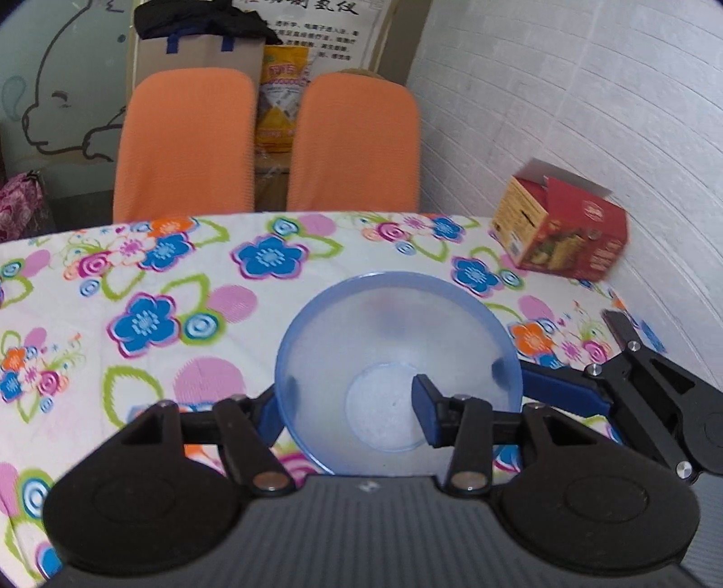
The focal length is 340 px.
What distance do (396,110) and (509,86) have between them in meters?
0.323

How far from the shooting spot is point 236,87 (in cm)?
62.6

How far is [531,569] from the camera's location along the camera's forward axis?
0.035 meters

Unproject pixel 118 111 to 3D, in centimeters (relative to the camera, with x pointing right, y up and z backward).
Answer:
(-99.0, 73.2, -86.4)

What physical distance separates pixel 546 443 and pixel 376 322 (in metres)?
0.087

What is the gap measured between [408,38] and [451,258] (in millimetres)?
1109

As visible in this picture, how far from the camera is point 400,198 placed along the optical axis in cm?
94.6

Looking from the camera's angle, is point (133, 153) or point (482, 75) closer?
point (133, 153)

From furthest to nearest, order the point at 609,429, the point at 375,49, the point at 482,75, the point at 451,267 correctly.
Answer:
the point at 375,49 → the point at 482,75 → the point at 451,267 → the point at 609,429

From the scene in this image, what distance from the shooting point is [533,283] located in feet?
1.612

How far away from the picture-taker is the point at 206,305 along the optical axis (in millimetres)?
313

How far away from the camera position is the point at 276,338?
309 mm

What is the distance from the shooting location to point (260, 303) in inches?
13.18

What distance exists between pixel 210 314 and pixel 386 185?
72.3 centimetres

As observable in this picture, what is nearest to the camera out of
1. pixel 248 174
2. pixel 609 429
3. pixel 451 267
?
pixel 609 429

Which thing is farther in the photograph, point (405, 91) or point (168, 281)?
point (405, 91)

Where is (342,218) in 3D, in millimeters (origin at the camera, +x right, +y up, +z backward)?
(-46, 120, -482)

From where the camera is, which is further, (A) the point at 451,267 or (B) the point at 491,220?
(B) the point at 491,220

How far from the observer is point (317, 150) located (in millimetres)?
797

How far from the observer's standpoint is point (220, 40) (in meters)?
0.705

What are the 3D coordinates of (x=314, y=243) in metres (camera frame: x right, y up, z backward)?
(-0.076, 0.074, -0.425)

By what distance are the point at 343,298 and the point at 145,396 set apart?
21.8 centimetres

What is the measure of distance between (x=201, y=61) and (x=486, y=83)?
851 mm
